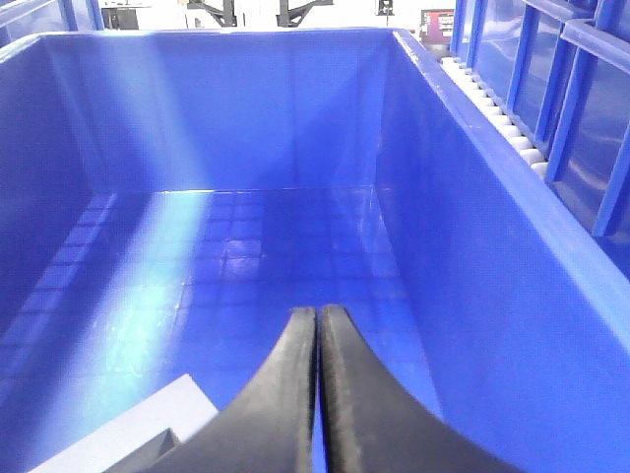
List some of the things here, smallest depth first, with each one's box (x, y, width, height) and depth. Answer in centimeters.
- blue plastic crate: [547, 17, 83, 257]; 46.3 cm
- blue plastic bin: [0, 29, 630, 444]; 53.1 cm
- blue plastic bin: [454, 0, 143, 156]; 66.7 cm

